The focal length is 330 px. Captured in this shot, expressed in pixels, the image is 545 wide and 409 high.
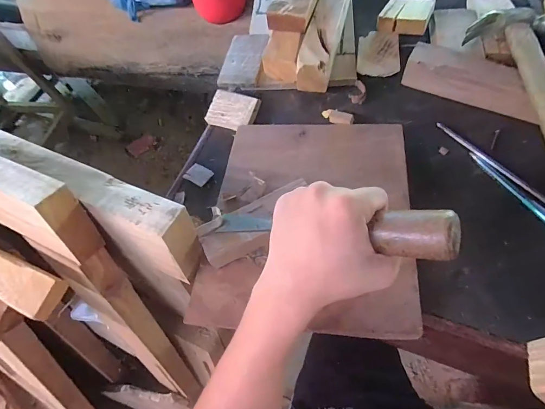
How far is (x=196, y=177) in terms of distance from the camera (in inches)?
17.30

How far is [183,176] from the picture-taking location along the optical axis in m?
0.45

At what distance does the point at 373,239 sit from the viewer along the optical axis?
0.737ft

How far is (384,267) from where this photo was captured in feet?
0.75

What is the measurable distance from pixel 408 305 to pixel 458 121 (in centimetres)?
25.1

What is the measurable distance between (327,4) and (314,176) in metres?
0.28

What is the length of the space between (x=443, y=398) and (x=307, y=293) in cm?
91.2

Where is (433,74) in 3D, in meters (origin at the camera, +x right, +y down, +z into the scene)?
(0.212, -0.172, 0.429)

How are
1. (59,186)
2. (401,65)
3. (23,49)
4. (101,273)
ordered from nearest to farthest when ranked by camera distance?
(59,186) < (101,273) < (401,65) < (23,49)

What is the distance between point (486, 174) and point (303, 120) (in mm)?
242

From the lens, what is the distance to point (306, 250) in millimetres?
228

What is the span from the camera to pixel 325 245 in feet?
0.72

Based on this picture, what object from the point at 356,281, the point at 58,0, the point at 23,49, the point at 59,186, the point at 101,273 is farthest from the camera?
the point at 23,49

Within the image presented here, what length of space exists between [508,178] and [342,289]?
28.7 centimetres

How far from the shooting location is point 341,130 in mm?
420

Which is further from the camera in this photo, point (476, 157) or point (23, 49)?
point (23, 49)

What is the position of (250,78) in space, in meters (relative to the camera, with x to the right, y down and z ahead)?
(-0.034, -0.192, 0.496)

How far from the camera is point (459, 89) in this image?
422 mm

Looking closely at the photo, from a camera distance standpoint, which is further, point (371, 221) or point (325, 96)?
point (325, 96)

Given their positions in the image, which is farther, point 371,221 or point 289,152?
point 289,152

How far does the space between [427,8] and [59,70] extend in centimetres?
121.4

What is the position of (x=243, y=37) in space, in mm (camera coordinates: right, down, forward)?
(-48, -272, 533)

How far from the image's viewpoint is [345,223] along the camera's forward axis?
0.706ft
